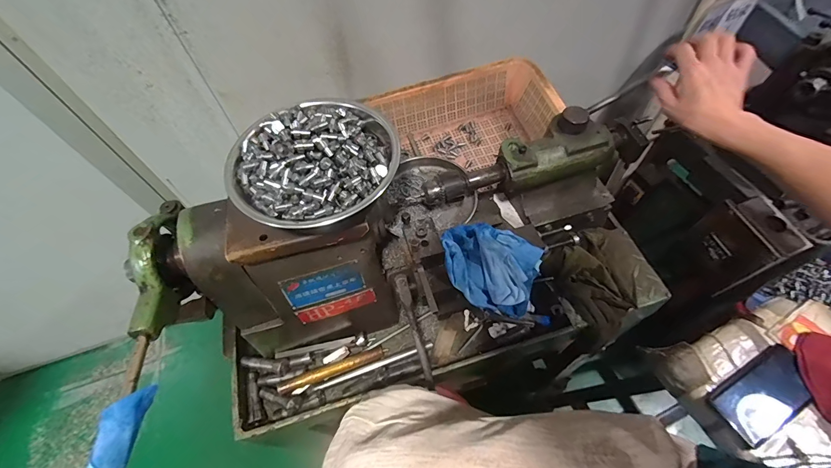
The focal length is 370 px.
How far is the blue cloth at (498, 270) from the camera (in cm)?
43.6
